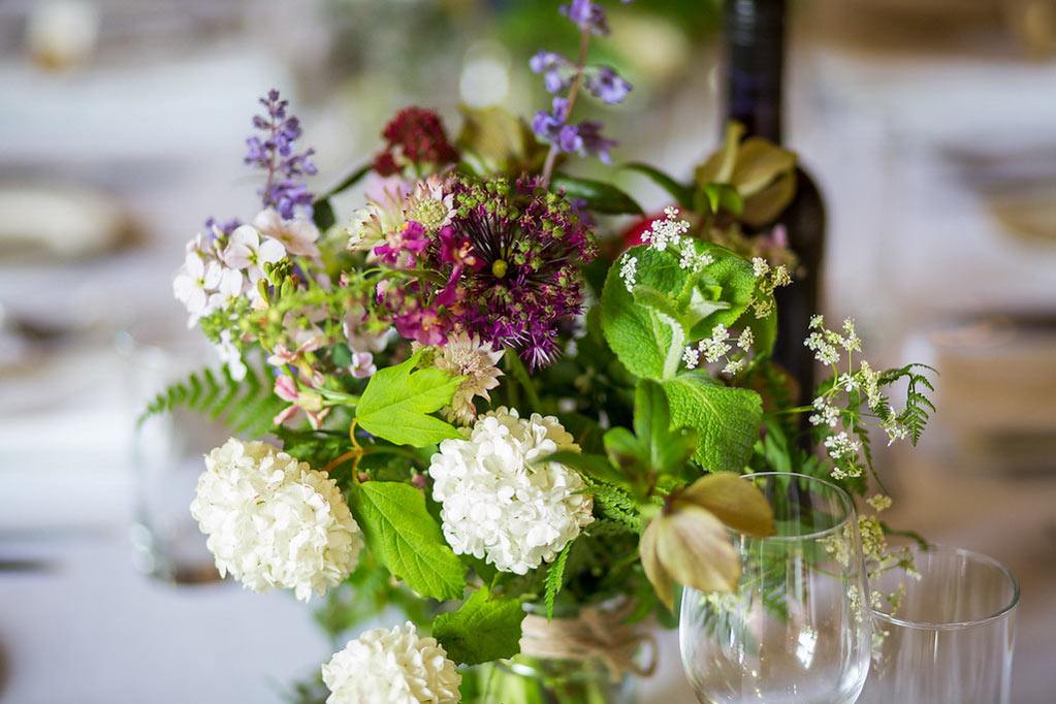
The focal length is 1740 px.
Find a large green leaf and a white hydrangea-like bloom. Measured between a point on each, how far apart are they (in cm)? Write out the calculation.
Large green leaf: at (671, 306), depth ~ 57.8 cm
White hydrangea-like bloom: at (274, 520), depth ~ 58.1 cm
Gap across the image ~ 15.0 cm
Depth gap = 58.1 - 57.8 = 0.3 cm
Distance = sqrt(gap across the image**2 + depth gap**2) = sqrt(15.0**2 + 0.3**2) = 15.0 cm
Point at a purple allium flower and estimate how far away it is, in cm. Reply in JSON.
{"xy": [514, 264], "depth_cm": 59.1}
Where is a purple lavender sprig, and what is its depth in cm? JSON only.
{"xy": [281, 158], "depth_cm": 66.5}
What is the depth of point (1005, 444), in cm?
96.6
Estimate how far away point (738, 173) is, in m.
0.731
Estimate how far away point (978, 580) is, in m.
0.661
